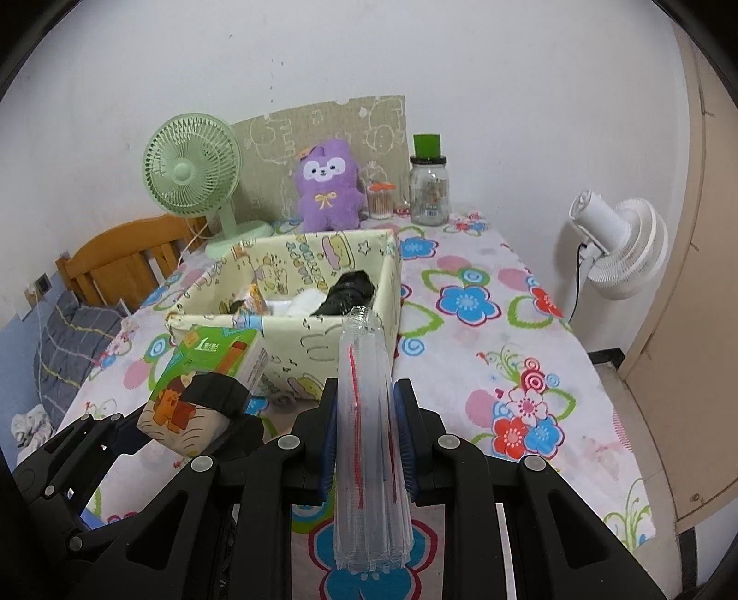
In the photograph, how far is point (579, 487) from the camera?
0.145 metres

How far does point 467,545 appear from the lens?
41 mm

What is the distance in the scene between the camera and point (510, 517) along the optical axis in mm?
58

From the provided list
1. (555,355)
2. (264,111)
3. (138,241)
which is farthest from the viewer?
(138,241)

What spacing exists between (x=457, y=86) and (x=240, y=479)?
74.1 cm

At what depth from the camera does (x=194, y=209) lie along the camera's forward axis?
463 millimetres

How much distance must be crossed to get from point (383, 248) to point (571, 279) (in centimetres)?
80.3

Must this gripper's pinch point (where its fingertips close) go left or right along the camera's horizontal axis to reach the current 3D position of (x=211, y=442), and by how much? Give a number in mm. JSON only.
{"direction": "left", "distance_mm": 66}

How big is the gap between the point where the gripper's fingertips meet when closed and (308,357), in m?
0.087

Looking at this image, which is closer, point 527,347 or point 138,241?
point 527,347

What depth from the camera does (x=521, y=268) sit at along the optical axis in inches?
15.65

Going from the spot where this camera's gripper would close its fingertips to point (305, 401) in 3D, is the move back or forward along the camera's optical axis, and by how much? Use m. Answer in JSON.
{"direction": "forward", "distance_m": 0.122}

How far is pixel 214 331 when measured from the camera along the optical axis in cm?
13.6

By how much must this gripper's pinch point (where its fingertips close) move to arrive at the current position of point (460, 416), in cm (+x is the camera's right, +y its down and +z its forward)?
(7.9, 4.9, 9.4)

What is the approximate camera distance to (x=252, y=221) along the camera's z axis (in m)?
0.665

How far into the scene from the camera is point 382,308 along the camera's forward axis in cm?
19.3

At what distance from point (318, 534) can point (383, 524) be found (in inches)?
5.13

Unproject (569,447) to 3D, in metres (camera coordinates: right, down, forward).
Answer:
(0.172, 0.110, 0.176)

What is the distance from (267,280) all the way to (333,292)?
122 mm

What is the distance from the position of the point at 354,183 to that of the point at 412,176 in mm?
123

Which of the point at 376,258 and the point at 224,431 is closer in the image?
the point at 224,431

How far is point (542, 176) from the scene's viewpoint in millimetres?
578

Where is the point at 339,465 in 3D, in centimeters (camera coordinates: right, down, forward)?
(-0.9, 5.0, 8.6)

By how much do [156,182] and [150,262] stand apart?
1.617 feet

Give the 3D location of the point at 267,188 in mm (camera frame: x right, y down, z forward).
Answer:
(-253, -326, 644)

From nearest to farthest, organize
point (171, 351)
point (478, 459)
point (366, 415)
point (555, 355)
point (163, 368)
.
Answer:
point (478, 459), point (366, 415), point (555, 355), point (163, 368), point (171, 351)

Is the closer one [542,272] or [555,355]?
[555,355]
